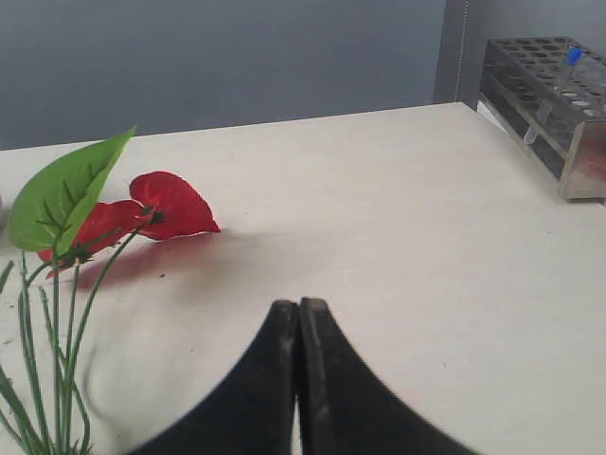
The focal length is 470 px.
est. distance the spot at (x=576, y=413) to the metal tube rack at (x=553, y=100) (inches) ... 13
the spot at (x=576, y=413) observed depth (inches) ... 11
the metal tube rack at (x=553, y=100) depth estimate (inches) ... 20
